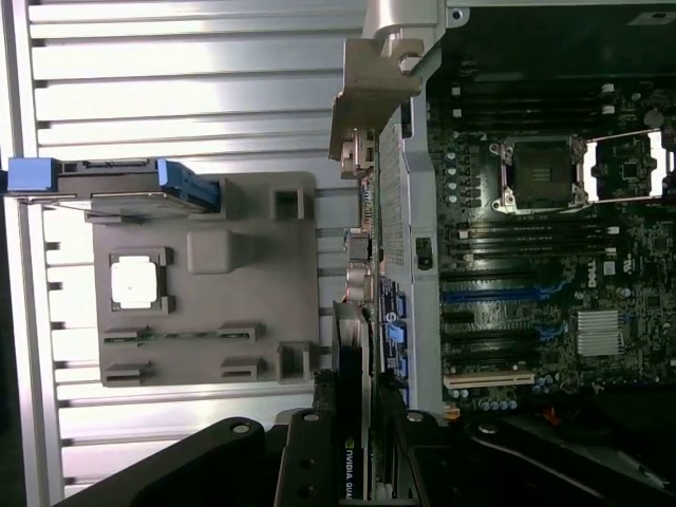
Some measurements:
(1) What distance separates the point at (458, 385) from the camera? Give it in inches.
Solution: 15.8 in.
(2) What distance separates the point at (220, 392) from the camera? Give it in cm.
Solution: 42.1 cm.
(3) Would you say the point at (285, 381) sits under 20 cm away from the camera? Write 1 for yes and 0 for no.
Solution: 0
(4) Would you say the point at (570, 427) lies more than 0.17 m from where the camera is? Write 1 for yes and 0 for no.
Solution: 1
